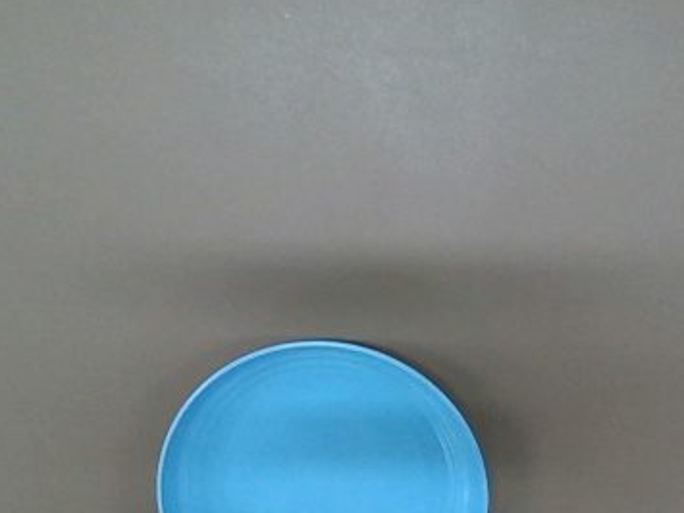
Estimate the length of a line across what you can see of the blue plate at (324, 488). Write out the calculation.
True size ≈ 19.6 cm
Edge pixels: (158, 493), (486, 493)
Size in the image = 486 − 158 = 328 px
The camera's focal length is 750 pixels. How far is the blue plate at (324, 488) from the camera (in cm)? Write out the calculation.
Depth = focal length × true size / size in the image = 750 × 19.6 / 328 = 44.8 cm
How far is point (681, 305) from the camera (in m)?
0.434
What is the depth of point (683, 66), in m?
0.402
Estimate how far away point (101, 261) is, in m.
0.438
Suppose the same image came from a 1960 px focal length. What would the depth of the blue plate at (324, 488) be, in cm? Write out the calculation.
Depth = focal length × true size / size in the image = 1960 × 19.6 / 328 = 117.1 cm
